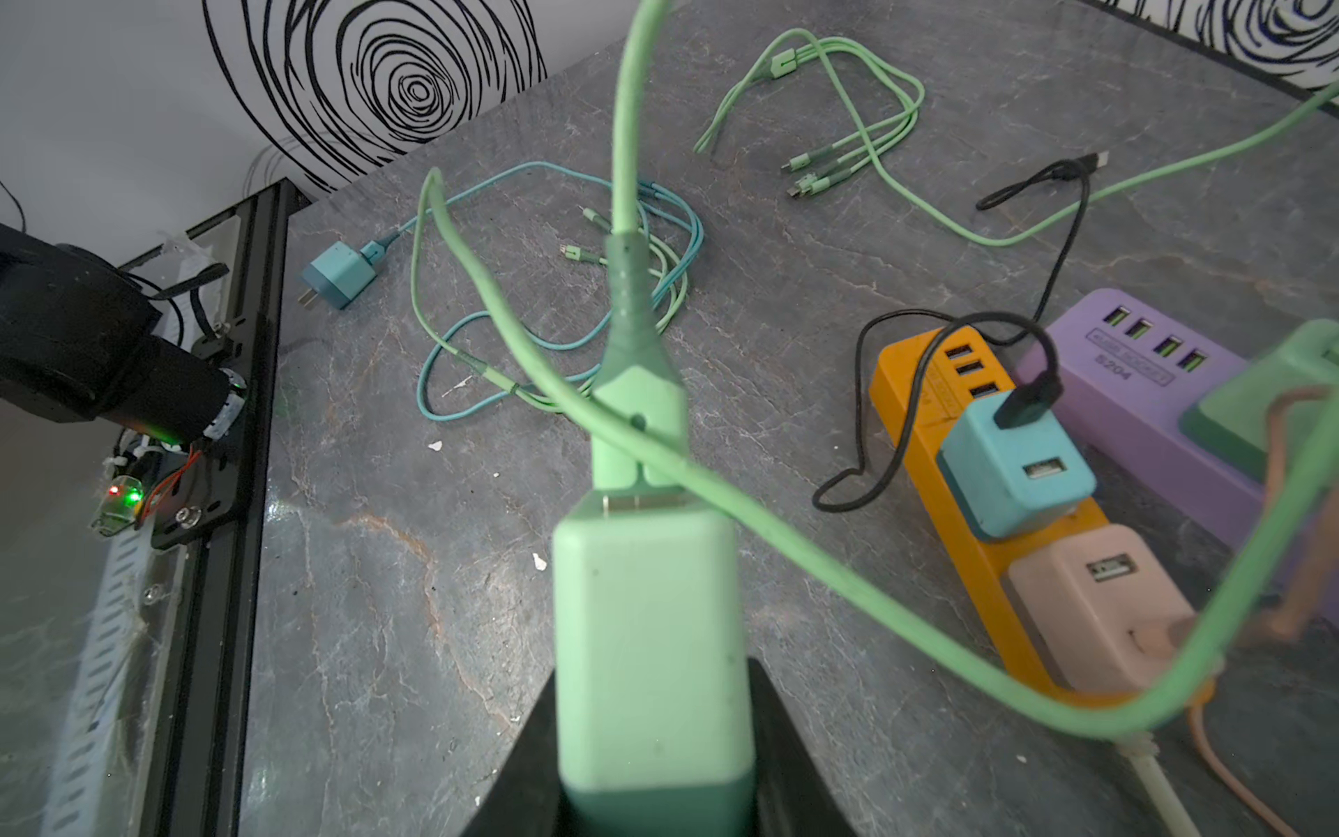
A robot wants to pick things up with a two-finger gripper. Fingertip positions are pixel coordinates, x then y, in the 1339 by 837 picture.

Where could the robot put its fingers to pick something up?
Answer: [[312, 307], [395, 254]]

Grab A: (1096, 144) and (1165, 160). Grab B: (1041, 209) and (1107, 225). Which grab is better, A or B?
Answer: B

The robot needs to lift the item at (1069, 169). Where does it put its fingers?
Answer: [[1044, 226], [1096, 236]]

